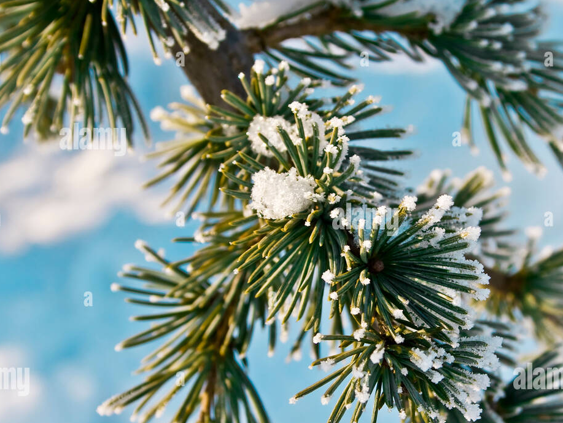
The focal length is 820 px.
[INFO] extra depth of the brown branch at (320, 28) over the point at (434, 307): 2.6 inches
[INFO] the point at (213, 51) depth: 8.3 inches
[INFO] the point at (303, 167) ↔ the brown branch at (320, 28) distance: 2.9 inches
